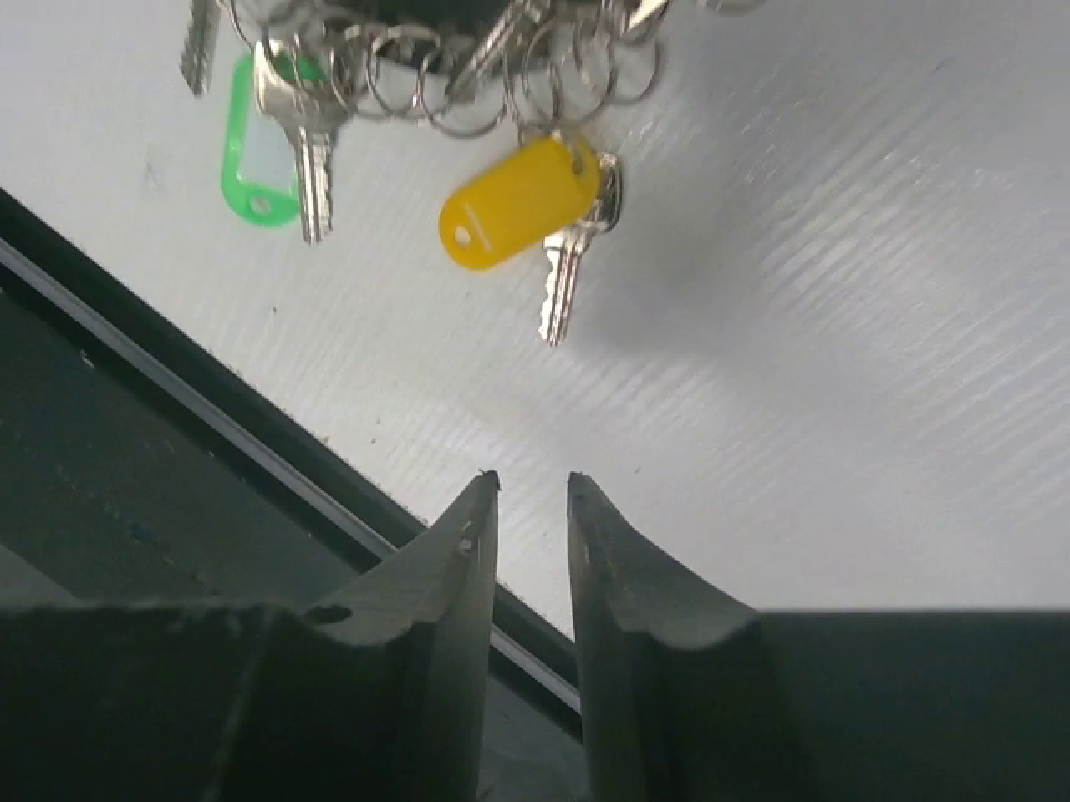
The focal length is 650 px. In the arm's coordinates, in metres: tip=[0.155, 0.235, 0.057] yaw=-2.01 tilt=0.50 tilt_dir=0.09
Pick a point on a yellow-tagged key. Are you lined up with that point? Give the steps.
Yellow-tagged key: pixel (540, 191)
Going straight down, the gripper lands at: (578, 394)
Offset right in the picture ≈ -0.009 m
Offset up in the picture ≈ 0.059 m
Picture right, in the arm's axes = (cos(yaw), sin(yaw)) = (cos(-2.01), sin(-2.01)) = (-0.425, -0.905)
Picture up, in the arm's axes = (-sin(yaw), cos(yaw)) = (0.905, -0.425)
Move = offset right · picture right + offset up · picture up = -0.009 · (-0.425, -0.905) + 0.059 · (0.905, -0.425) = (0.057, -0.017) m
Goal = tip + move = (0.155, 0.235) + (0.057, -0.017) = (0.212, 0.218) m
Distance to move = √(0.057² + (-0.017)²) = 0.059 m
Lined up (within 0.02 m)? 0.059 ≥ 0.02, so no
